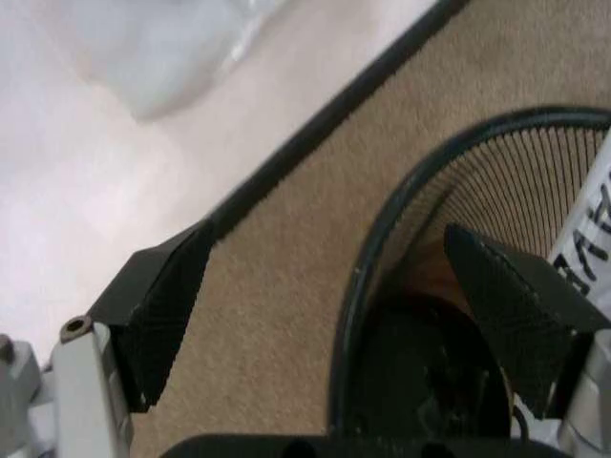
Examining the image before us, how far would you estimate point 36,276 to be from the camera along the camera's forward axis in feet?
0.882

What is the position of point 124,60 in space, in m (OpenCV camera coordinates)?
(-0.098, -0.070, 0.169)

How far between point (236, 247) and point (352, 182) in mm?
176

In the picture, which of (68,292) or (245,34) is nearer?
(245,34)

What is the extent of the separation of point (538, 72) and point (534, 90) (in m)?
0.027

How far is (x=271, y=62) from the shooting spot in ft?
0.976

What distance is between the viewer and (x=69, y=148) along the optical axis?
0.218 meters

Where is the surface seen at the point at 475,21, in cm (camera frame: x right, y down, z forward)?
(27.2, -24.8, 48.6)

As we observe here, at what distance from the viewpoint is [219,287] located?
414 mm

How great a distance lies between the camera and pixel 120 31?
16.0cm

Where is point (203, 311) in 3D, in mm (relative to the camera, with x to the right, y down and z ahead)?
(-132, 80, 408)

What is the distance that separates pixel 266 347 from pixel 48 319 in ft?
0.761

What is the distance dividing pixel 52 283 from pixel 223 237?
0.632 ft

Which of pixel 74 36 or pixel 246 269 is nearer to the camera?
pixel 74 36

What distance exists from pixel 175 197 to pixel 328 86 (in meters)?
0.208

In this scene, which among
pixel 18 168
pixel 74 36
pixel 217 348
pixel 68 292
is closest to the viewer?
pixel 74 36

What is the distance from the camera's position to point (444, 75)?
18.44 inches

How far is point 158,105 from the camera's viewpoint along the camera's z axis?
0.192m

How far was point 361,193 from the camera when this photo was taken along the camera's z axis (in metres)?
0.434

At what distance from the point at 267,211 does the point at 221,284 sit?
0.097 m

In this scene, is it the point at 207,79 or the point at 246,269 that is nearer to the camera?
the point at 207,79

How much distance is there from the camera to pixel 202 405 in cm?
38.0

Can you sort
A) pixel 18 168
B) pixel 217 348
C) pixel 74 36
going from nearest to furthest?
pixel 74 36, pixel 18 168, pixel 217 348
